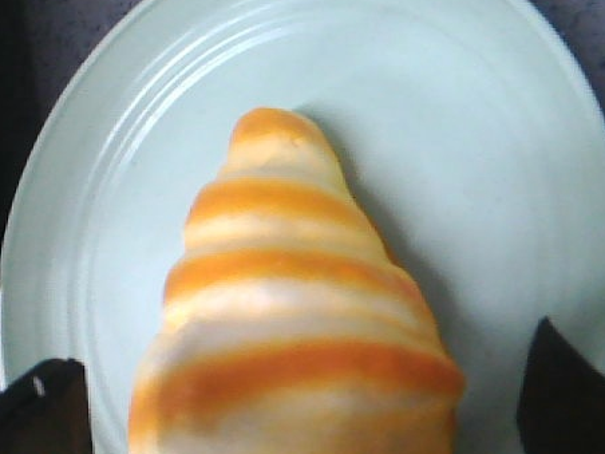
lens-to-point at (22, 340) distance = 0.22 metres.
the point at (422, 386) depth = 0.13 metres.
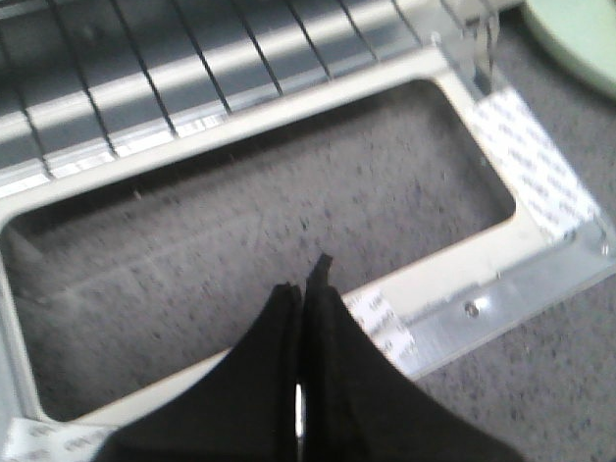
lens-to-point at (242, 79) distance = 0.24 metres.
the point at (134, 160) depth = 0.23 metres.
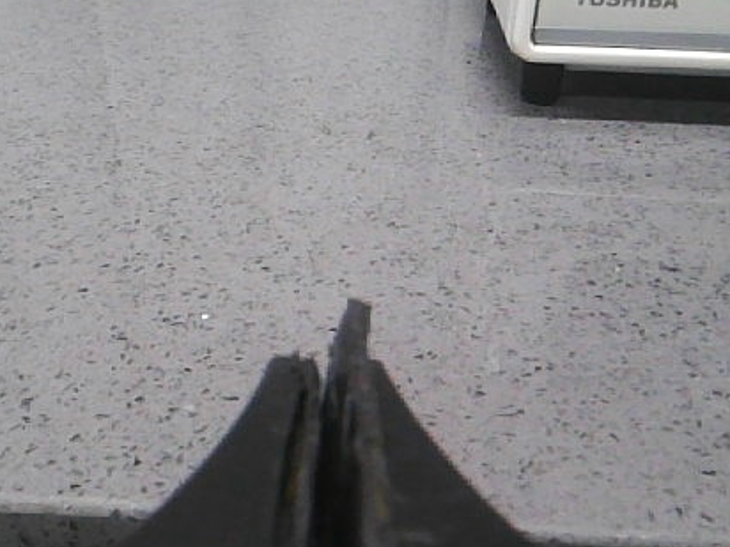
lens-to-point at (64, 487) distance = 0.19 metres.
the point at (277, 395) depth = 0.11 metres.
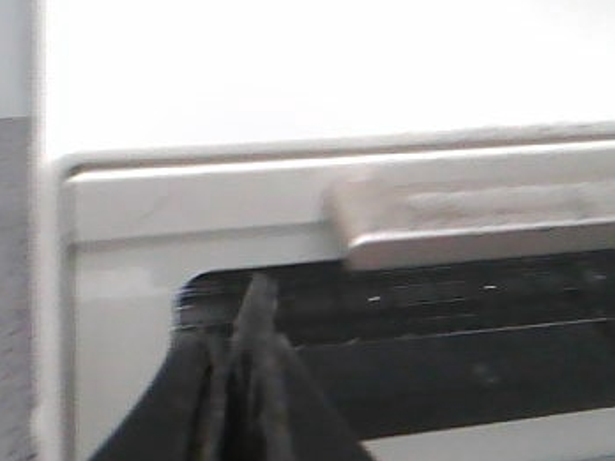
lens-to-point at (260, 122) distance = 0.25 metres.
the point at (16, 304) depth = 0.48 metres.
